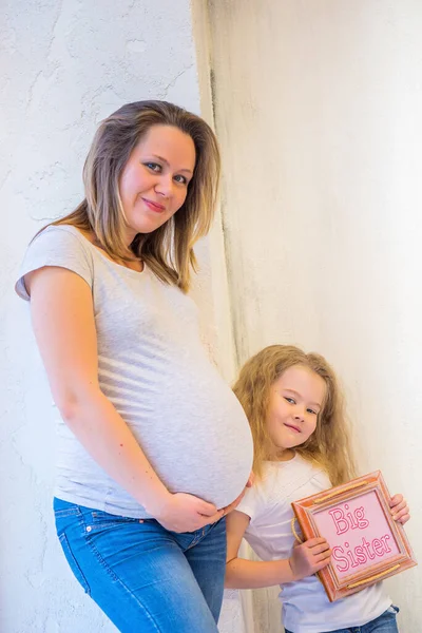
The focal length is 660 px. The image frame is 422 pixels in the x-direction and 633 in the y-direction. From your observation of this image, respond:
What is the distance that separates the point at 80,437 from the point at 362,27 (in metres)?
1.74

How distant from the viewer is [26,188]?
175 cm

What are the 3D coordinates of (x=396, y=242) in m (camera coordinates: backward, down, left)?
(-2.13, -0.24, -0.60)

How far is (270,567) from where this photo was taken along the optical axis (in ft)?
5.16

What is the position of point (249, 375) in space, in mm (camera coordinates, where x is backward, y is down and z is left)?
(-1762, 156, -103)

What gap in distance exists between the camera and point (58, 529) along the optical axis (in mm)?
1179

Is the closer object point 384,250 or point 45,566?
point 45,566

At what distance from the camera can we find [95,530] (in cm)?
113

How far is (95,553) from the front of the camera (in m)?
1.12

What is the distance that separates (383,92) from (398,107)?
69mm

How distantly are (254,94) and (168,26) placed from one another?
54 centimetres

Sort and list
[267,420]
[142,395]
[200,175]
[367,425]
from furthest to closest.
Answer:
[367,425] > [267,420] > [200,175] > [142,395]

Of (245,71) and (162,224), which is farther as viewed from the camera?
(245,71)

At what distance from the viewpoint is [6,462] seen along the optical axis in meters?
1.69

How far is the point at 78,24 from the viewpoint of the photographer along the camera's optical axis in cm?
177

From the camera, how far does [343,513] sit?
1.58 m

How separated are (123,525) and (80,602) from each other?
0.63 metres

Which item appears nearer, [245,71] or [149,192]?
[149,192]

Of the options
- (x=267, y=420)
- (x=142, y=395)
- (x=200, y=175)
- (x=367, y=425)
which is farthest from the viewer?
(x=367, y=425)

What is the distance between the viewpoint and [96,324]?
1.19 m

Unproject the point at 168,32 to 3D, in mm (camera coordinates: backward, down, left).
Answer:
(-1741, -750, 113)

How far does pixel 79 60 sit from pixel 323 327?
1085 millimetres

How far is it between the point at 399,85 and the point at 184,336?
1.34 metres
